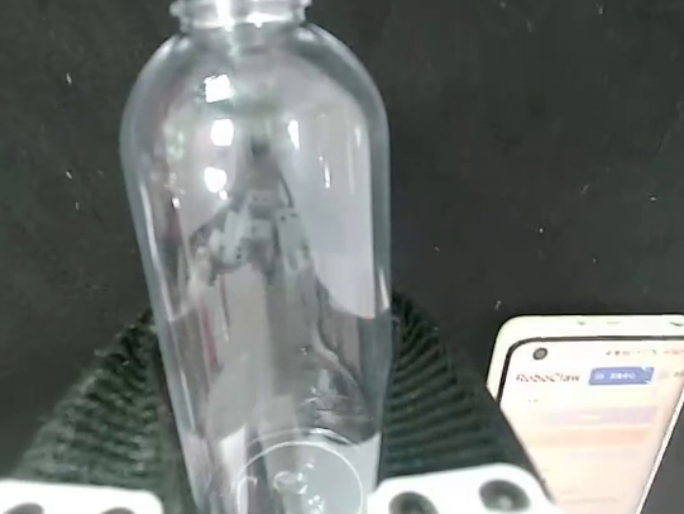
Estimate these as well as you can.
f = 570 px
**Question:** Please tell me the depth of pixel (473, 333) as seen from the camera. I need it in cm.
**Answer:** Approx. 19.3 centimetres

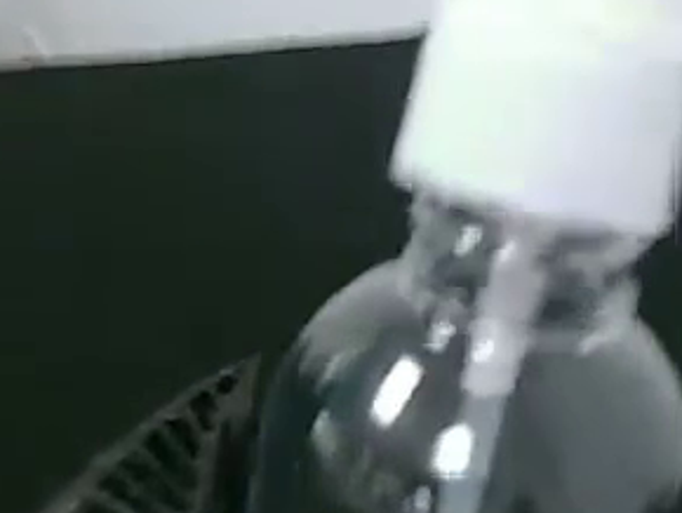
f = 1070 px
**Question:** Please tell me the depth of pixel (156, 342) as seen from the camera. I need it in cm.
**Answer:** Approx. 23.7 centimetres

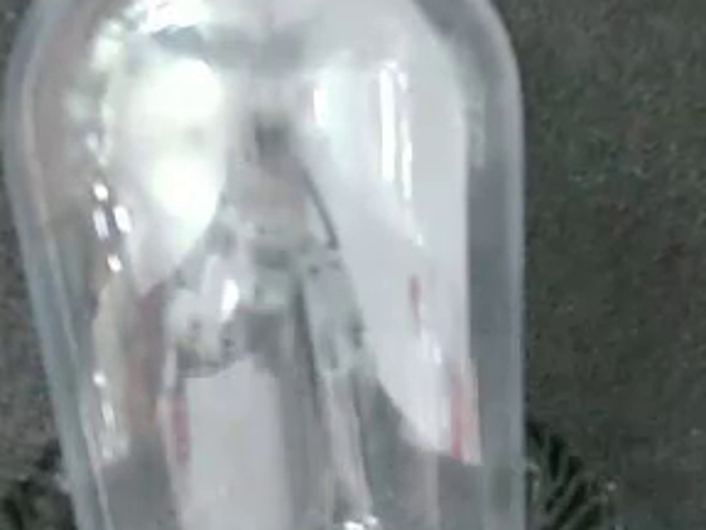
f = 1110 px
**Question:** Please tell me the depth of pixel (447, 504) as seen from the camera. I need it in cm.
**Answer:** Approx. 13.4 centimetres

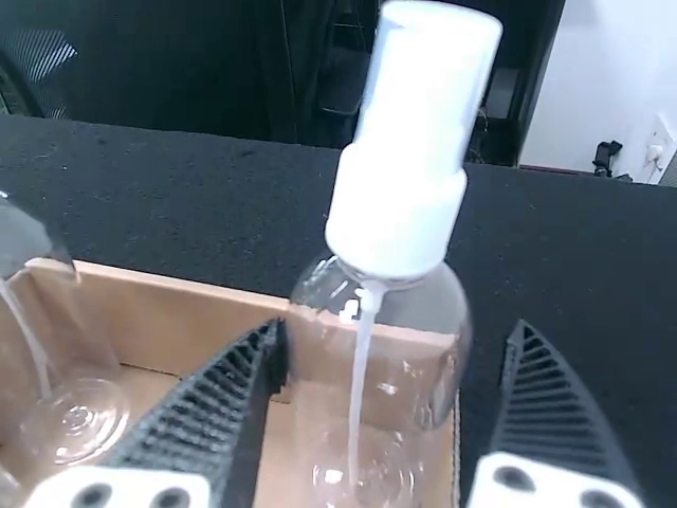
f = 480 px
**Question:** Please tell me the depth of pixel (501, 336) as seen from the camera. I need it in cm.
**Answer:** Approx. 20.6 centimetres

